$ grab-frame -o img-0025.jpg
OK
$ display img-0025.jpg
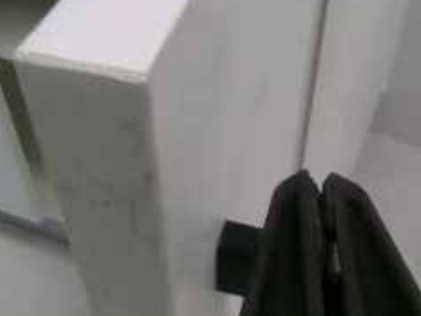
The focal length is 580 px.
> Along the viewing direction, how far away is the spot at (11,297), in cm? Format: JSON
{"estimate_cm": 91.2}
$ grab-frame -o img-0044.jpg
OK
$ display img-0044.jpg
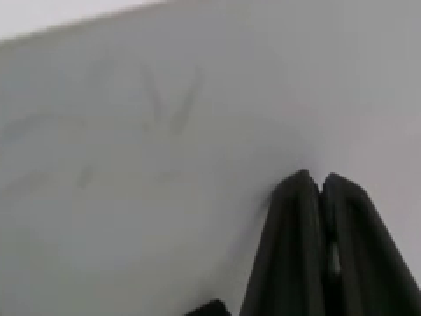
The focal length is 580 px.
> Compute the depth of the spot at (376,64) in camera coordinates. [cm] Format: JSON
{"estimate_cm": 11.5}
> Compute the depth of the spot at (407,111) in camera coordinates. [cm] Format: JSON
{"estimate_cm": 12.9}
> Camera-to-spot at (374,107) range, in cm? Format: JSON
{"estimate_cm": 12.2}
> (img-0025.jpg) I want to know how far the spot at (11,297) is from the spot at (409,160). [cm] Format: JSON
{"estimate_cm": 74.1}
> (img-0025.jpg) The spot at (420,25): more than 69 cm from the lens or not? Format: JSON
{"estimate": true}
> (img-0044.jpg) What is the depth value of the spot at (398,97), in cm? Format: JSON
{"estimate_cm": 12.4}
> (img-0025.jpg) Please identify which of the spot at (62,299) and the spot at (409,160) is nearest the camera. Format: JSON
{"estimate": "spot at (62,299)"}
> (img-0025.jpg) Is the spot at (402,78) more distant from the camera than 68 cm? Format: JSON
{"estimate": true}
